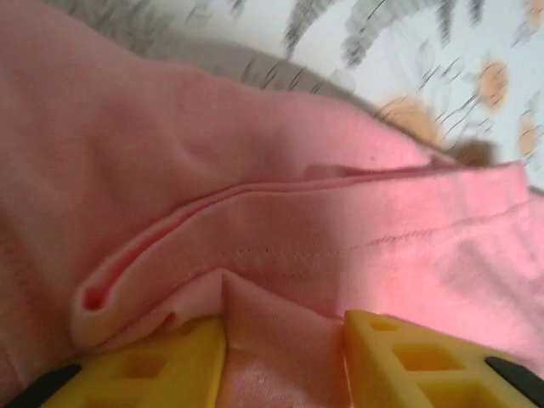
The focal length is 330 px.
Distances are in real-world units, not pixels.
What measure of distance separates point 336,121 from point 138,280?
0.068m

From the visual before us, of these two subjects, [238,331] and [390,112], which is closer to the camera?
[238,331]

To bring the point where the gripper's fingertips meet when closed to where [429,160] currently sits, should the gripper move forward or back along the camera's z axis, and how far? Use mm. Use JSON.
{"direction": "forward", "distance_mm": 23}

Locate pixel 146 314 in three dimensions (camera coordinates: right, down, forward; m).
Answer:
(-0.029, 0.025, 0.075)

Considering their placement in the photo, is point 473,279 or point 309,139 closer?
point 309,139

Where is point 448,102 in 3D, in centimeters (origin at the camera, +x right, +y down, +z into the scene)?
(6.6, -3.9, 12.6)

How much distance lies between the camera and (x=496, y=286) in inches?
5.36

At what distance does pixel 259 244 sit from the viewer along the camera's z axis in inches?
3.49

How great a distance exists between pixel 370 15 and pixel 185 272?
0.313 feet

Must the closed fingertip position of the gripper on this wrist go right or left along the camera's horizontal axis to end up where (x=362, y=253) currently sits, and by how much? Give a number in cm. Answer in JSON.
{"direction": "right", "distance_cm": 2.5}

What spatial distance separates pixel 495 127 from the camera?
0.463 ft

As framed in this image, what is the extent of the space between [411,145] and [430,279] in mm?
48

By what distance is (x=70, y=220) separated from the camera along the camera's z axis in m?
0.070

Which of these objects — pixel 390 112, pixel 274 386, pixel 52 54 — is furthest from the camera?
pixel 390 112

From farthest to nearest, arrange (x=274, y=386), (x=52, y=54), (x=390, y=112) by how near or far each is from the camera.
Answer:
1. (x=390, y=112)
2. (x=274, y=386)
3. (x=52, y=54)

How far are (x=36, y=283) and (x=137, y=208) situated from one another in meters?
0.025

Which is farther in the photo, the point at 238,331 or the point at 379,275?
the point at 379,275

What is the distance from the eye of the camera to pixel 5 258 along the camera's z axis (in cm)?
6.5

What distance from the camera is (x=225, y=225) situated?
0.085m

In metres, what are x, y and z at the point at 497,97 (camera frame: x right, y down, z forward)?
(0.094, -0.045, 0.139)

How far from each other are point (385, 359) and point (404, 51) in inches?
3.88

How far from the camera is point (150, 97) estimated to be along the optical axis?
0.245 feet

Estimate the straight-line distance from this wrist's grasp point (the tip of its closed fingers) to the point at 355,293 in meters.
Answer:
0.026

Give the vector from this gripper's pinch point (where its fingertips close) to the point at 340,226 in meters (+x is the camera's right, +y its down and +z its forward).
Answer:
(0.017, -0.028, 0.003)

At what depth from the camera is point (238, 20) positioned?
0.282ft

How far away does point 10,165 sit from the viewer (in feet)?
0.210

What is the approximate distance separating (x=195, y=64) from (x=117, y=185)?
1.41 inches
